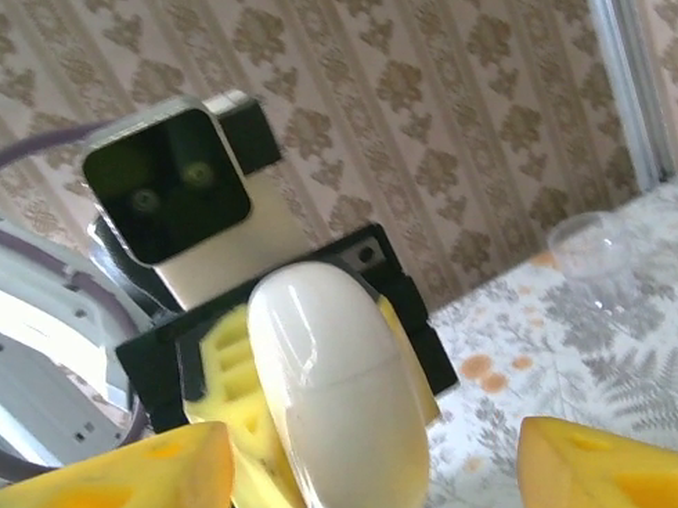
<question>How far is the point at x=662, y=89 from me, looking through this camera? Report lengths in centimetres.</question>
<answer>~74.7cm</answer>
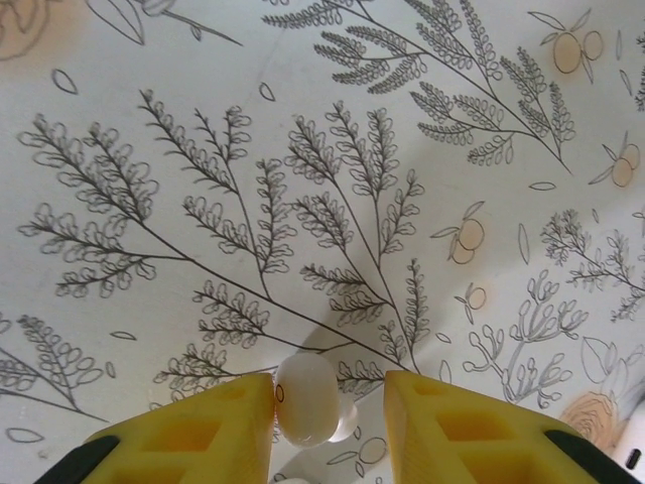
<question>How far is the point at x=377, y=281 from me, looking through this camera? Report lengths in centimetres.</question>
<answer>~10.5cm</answer>
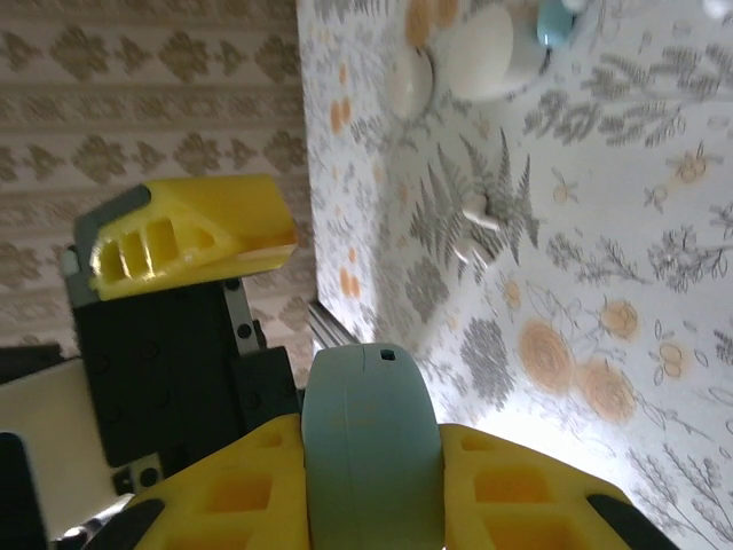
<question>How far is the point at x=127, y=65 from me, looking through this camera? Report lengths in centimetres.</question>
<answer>~63.2cm</answer>
